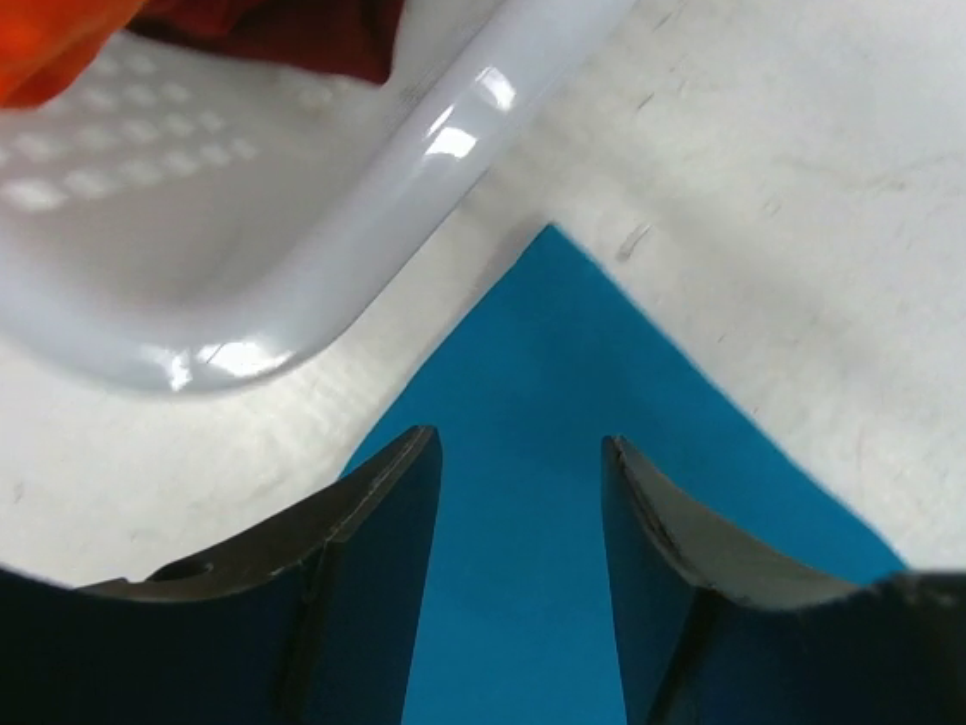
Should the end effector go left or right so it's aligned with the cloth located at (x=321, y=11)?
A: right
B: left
B: left

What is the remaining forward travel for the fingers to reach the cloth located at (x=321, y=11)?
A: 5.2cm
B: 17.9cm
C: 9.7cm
C: 9.7cm

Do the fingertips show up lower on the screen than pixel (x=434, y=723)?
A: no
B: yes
A: no

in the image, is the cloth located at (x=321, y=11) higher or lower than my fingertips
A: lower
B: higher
B: higher

